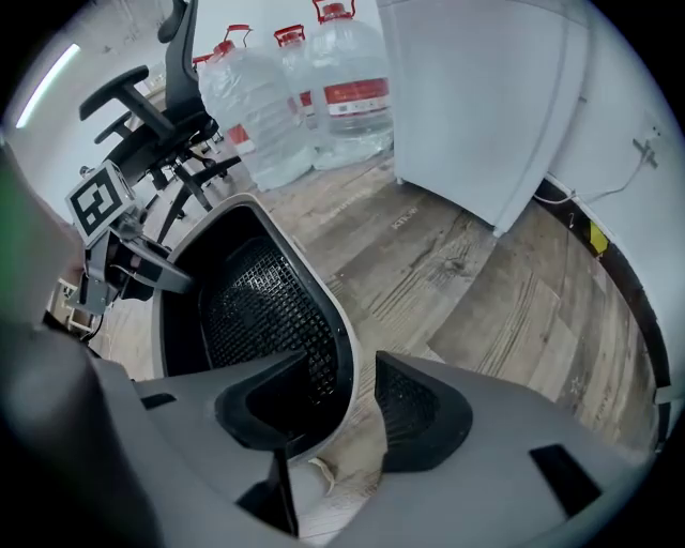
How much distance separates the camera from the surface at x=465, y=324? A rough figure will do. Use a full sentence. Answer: In this image, the depth of the surface at x=465, y=324 is roughly 0.22 meters.
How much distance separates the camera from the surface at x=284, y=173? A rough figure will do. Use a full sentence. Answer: In this image, the depth of the surface at x=284, y=173 is roughly 0.48 meters.
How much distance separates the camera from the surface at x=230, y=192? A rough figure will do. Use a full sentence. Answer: In this image, the depth of the surface at x=230, y=192 is roughly 0.62 meters.
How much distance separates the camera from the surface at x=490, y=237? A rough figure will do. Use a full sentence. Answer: In this image, the depth of the surface at x=490, y=237 is roughly 0.26 meters.
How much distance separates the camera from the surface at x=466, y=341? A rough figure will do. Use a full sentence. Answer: In this image, the depth of the surface at x=466, y=341 is roughly 0.20 meters.
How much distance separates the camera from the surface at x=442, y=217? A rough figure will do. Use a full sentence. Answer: In this image, the depth of the surface at x=442, y=217 is roughly 0.31 meters.
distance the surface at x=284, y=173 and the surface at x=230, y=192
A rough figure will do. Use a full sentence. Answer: As the crow flies, the surface at x=284, y=173 to the surface at x=230, y=192 is 0.36 meters.
